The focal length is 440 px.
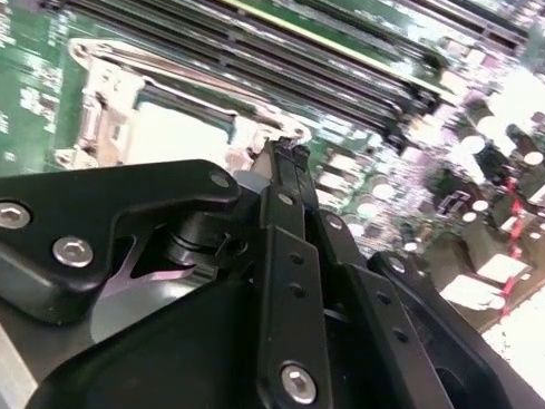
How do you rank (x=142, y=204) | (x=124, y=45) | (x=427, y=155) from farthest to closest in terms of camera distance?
1. (x=427, y=155)
2. (x=124, y=45)
3. (x=142, y=204)

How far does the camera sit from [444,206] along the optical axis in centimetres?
19.8

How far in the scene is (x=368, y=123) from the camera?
18.0 cm

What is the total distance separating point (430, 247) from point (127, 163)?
0.509 feet

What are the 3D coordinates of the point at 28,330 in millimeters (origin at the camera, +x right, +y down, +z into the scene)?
(-39, 20, 68)

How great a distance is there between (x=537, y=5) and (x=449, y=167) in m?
0.07

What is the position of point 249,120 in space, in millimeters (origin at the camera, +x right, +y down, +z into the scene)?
(-10, -34, 180)

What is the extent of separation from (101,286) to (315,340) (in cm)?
3.6

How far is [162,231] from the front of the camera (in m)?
0.11

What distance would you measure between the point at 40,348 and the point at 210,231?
5.0 cm

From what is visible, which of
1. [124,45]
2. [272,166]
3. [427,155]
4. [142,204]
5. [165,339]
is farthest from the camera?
[427,155]

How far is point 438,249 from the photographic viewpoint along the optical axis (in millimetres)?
224

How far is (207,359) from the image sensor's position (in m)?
0.07

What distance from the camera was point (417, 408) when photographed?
0.07m

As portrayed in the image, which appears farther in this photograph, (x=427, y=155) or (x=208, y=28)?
(x=427, y=155)

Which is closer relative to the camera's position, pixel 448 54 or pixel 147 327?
pixel 147 327

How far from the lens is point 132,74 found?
16.8cm

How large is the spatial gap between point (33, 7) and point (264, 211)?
106 millimetres

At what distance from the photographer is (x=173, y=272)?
10.8 cm

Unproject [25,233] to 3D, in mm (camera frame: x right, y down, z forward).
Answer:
(-40, 5, 69)

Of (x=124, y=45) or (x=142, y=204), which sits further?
(x=124, y=45)

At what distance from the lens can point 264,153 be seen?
15.6cm

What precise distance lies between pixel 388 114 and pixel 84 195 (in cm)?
13.0
